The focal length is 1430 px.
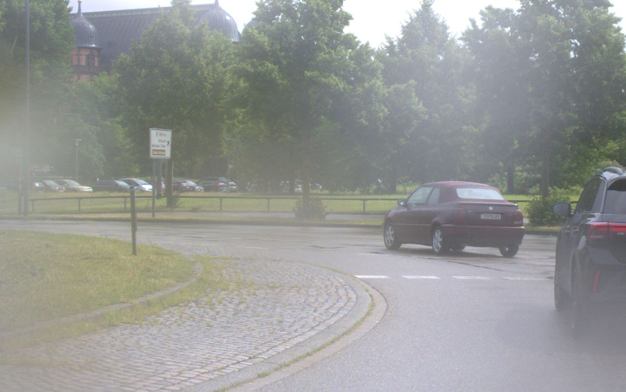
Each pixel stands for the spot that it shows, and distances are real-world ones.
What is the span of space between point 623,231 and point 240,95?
1667 inches

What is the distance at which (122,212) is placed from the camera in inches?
2144

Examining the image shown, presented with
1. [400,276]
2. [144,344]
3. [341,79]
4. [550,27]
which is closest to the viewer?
[144,344]

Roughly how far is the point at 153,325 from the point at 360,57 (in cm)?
3999

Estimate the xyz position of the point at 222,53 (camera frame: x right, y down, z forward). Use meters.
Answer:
(-4.05, -6.36, 64.50)

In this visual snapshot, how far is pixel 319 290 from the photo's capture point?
16.4 meters

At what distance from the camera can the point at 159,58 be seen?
64566mm

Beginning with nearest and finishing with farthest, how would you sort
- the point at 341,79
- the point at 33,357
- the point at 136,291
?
the point at 33,357 < the point at 136,291 < the point at 341,79

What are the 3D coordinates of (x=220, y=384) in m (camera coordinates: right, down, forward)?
(-0.61, 1.23, 9.47)

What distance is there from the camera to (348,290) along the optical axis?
1651cm

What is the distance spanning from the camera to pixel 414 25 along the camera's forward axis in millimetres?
60136

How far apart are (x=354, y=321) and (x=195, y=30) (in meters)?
51.7

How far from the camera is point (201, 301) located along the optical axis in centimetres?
1433

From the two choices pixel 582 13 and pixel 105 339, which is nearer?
pixel 105 339

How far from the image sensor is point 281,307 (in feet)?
47.7

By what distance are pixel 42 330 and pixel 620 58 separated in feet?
119

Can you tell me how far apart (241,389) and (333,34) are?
43399 mm

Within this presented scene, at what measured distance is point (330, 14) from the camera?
52.3 meters

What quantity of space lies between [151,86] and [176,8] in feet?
12.4

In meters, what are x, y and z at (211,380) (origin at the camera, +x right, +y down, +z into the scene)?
(-0.67, 1.21, 9.50)

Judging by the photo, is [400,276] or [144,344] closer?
[144,344]

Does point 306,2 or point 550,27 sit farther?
point 306,2

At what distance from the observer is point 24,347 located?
10432 millimetres
